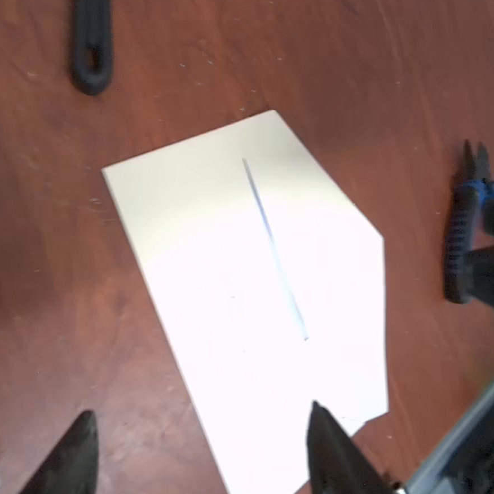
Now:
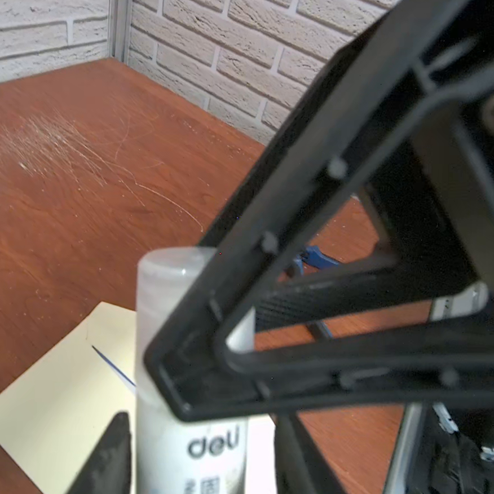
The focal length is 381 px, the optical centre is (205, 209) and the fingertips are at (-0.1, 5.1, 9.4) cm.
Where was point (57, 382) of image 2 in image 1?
[195, 181]
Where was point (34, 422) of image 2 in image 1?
[160, 214]
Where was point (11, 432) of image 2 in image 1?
[135, 212]
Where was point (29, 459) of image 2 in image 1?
[146, 254]
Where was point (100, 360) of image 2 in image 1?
[246, 181]
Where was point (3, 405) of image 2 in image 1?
[133, 174]
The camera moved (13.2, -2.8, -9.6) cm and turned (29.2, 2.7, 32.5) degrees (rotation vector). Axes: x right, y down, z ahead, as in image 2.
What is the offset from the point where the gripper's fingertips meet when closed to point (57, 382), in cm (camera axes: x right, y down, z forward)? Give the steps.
In image 1: (195, 181)
Lens distortion: small
With the camera's turn undone = (195, 181) rotated by (-29.2, -2.7, -32.5) degrees = (219, 392)
Shift in x = 219 - 57 = 162 px
Pixels from centre = 219 - 205 = 14 px
Depth = (focal length * move right - pixels from centre * move ahead) / shift = (381 * 13.2 - 14 * (-9.6)) / 162 = (5029.2 - (-134.4)) / 162 = 5163.6 / 162 = 31.9 cm
Right of the camera: about -12.4 cm
Down from the camera: about 13.5 cm
From the fingertips = (right, down, depth) - fingertips = (-12.4, 13.5, 31.9) - (-0.1, 5.1, 9.4) = (-12.3, 8.4, 22.5) cm
Would the fingertips close on that exact spot? no
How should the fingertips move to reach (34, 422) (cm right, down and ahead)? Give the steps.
In image 1: (160, 214)
Lens distortion: small
With the camera's turn undone = (160, 214) rotated by (-29.2, -2.7, -32.5) degrees = (206, 453)
Shift in x = 206 - 34 = 172 px
Pixels from centre = 206 - 205 = 1 px
Depth = (focal length * move right - pixels from centre * move ahead) / shift = (381 * 13.2 - 1 * (-9.6)) / 172 = (5029.2 - (-9.6)) / 172 = 5038.8 / 172 = 29.3 cm
Right of the camera: about -13.2 cm
Down from the camera: about 15.3 cm
From the fingertips = (right, down, depth) - fingertips = (-13.2, 15.3, 29.3) - (-0.1, 5.1, 9.4) = (-13.1, 10.2, 19.9) cm
Would the fingertips close on that exact spot? no
